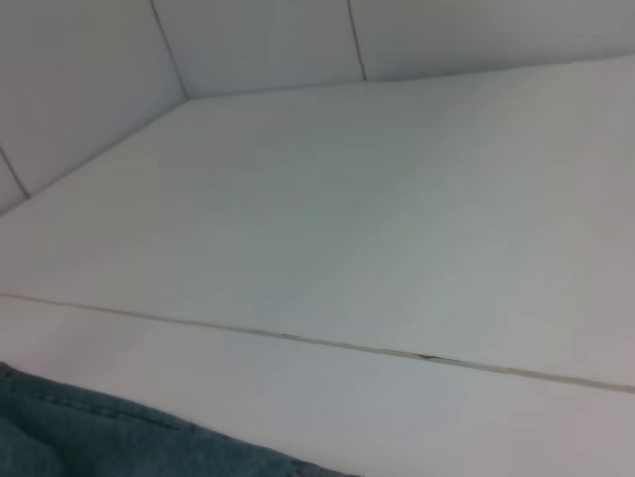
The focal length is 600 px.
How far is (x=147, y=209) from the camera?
753 mm

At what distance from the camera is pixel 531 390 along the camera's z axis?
0.34 metres

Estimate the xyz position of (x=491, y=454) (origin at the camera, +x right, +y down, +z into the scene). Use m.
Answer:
(0.086, 0.110, 0.312)

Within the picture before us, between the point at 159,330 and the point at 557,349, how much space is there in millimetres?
310

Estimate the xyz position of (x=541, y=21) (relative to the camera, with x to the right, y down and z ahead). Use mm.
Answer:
(286, -287, 799)

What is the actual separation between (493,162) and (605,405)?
33.0 cm

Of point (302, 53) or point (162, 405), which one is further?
point (302, 53)

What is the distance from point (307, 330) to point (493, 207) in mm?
205

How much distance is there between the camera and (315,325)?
17.62 inches

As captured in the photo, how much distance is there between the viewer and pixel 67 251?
2.317ft

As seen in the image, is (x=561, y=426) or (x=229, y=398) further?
(x=229, y=398)

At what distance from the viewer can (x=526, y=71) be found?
0.82 m

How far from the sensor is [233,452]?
351 millimetres

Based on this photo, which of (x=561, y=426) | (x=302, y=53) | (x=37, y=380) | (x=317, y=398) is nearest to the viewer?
(x=561, y=426)

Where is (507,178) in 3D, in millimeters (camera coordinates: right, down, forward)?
(172, -58, 567)

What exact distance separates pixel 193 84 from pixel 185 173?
0.33 metres

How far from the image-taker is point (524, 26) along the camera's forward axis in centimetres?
81.0

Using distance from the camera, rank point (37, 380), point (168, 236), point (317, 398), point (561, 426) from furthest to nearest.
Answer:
point (168, 236) → point (37, 380) → point (317, 398) → point (561, 426)

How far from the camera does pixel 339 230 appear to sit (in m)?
0.57

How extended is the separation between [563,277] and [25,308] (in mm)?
509

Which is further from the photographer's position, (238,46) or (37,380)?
(238,46)

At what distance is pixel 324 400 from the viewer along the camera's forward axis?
37.7 cm

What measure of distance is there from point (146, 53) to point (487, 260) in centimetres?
78.4
